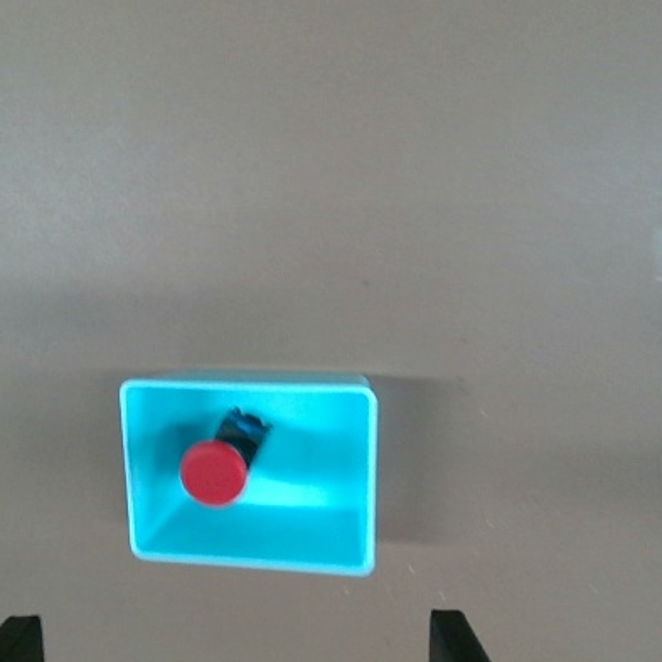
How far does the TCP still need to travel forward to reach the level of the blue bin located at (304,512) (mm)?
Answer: around 263 millimeters
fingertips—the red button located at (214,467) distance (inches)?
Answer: around 7.8 inches
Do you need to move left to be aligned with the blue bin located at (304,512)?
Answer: nope
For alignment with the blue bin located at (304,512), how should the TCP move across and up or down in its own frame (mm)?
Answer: right by 25 millimeters and down by 48 millimeters
